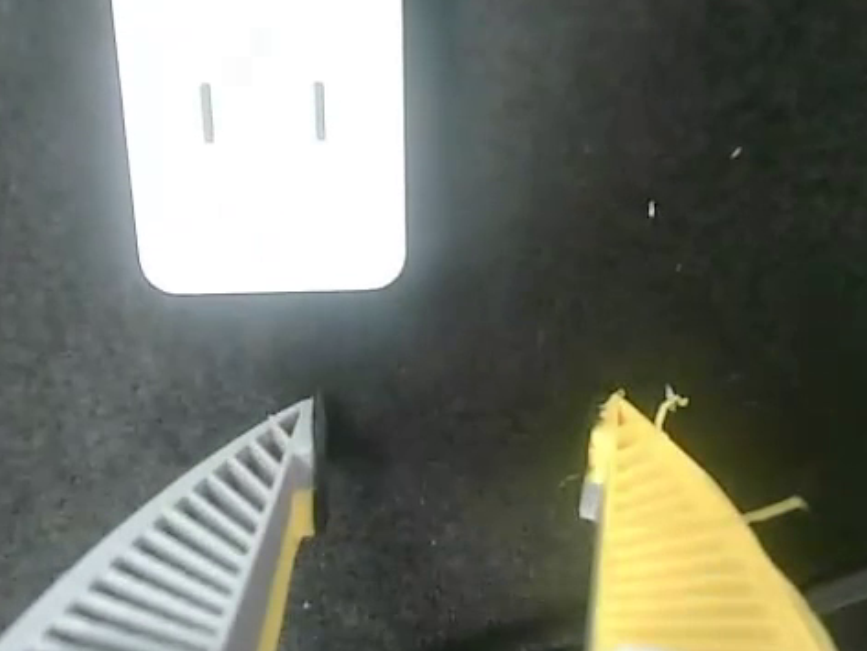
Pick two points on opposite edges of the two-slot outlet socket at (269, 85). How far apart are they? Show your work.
Real span ≈ 3.3 cm
Edge pixels: (122, 89), (402, 83)
Apparent span = sqrt((402 - 122)^2 + (89 - 83)^2) = 280 px
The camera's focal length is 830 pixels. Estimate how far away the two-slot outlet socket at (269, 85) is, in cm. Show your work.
Distance = focal length * real span / apparent span = 830 * 3.3 / 280 = 9.8 cm
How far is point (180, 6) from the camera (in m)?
0.096
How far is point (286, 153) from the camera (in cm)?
10.0
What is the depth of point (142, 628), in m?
0.083
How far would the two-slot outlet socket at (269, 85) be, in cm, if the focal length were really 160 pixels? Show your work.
Distance = focal length * real span / apparent span = 160 * 3.3 / 280 = 1.9 cm
